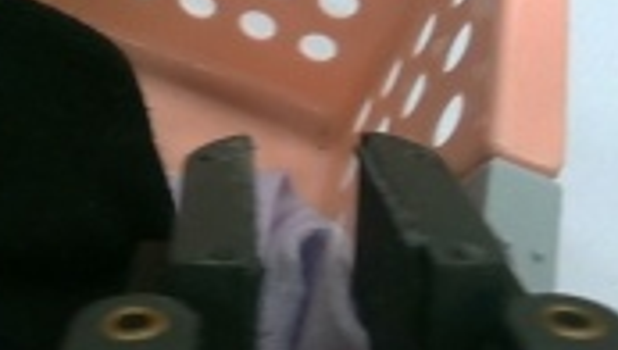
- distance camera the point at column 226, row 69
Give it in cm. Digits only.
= 19.2
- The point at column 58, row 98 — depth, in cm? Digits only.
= 11.4
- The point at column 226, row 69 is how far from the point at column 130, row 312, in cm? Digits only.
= 12.8
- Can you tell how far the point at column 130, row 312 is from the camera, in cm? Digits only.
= 6.9
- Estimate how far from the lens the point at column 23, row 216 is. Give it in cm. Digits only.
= 10.9
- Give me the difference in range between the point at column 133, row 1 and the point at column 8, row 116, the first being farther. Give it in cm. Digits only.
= 7.0
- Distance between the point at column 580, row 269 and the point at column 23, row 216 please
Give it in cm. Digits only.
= 14.3
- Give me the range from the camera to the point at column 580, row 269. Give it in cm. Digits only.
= 20.0
